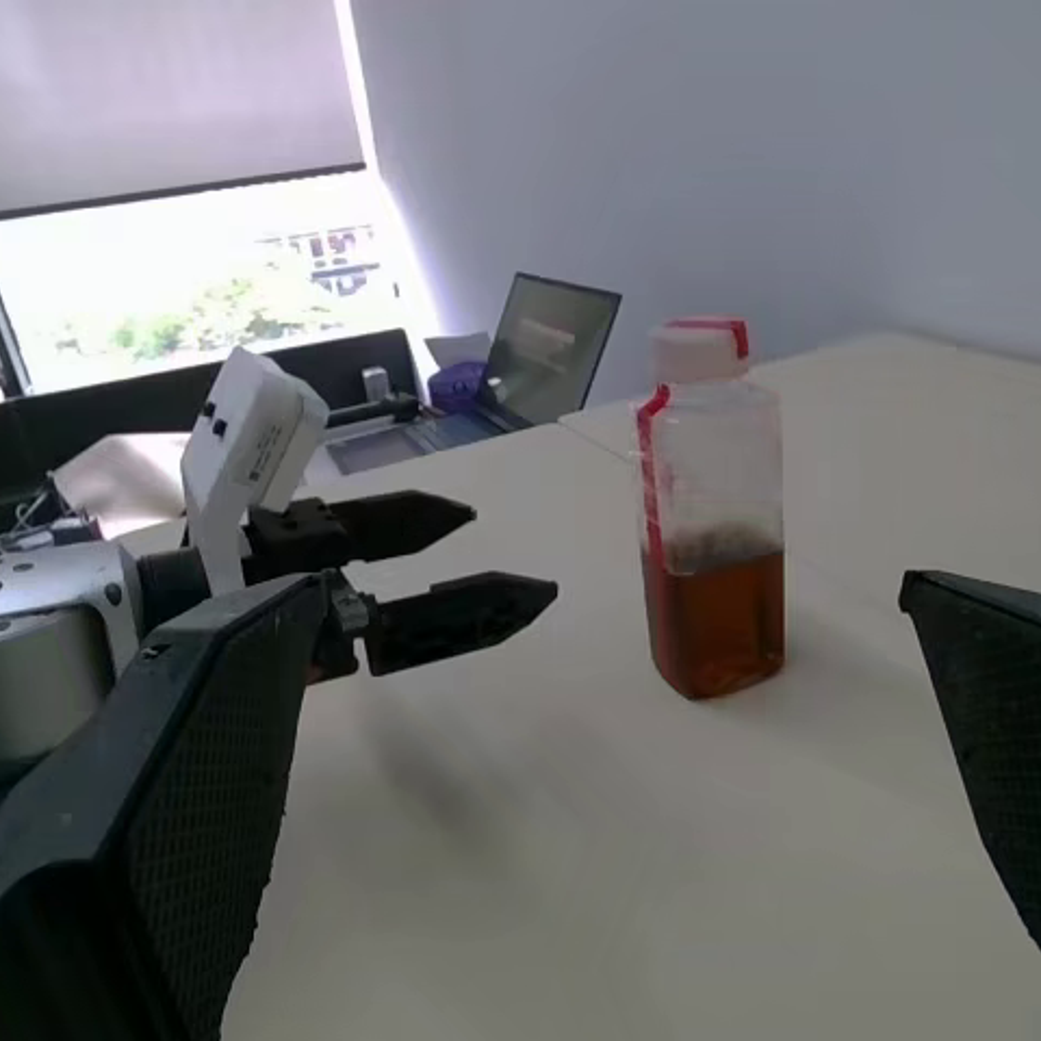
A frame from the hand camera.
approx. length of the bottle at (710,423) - 15.9 cm
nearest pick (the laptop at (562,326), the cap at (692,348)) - The cap
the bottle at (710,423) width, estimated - 5.8 cm
